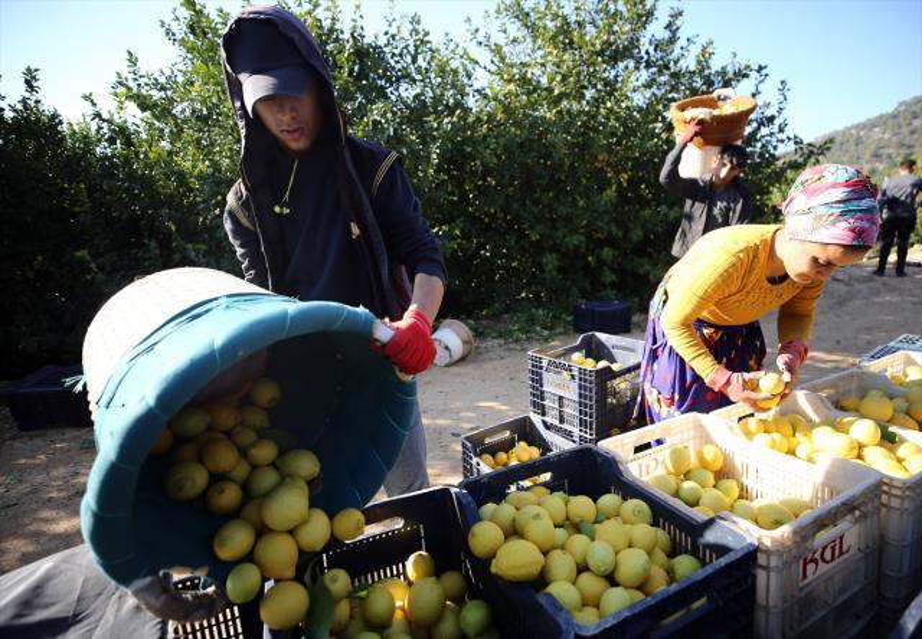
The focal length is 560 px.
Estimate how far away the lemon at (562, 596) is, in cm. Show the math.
Opposite edges: (551, 583), (580, 609)
Physical span ≈ 10.0 cm
Apparent span = sqrt((580 - 551)^2 + (609 - 583)^2) = 39 px
Distance from the camera = focal length * physical span / apparent span = 560 * 10.0 / 39 = 143.6 cm
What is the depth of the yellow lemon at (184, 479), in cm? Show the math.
Opposite edges: (164, 481), (209, 481)
Physical span ≈ 9.7 cm
Apparent span = 209 - 164 = 45 px
Distance from the camera = focal length * physical span / apparent span = 560 * 9.7 / 45 = 120.7 cm
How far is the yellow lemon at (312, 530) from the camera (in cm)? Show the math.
Opposite edges: (327, 515), (300, 549)
Physical span ≈ 10.0 cm
Apparent span = sqrt((327 - 300)^2 + (549 - 515)^2) = 43 px
Distance from the camera = focal length * physical span / apparent span = 560 * 10.0 / 43 = 130.2 cm
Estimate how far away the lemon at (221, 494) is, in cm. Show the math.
Opposite edges: (205, 497), (242, 497)
Physical span ≈ 8.7 cm
Apparent span = 242 - 205 = 37 px
Distance from the camera = focal length * physical span / apparent span = 560 * 8.7 / 37 = 131.7 cm
